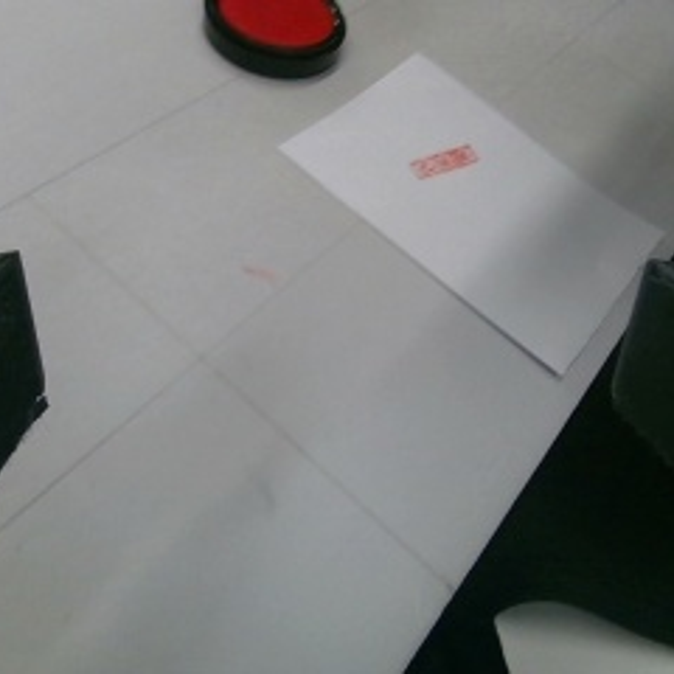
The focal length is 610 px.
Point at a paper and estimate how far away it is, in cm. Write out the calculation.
Position in the image: (523, 240)
Opposite edges: (343, 106), (610, 303)
Span in pixels = √((610 − 343)² + (303 − 106)²) = 332 px
True span ≈ 14.6 cm
Distance from the camera = focal length × true span / span in pixels = 610 × 14.6 / 332 = 26.8 cm
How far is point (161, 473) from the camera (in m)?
0.18
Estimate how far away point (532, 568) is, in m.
0.21
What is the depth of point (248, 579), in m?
0.17
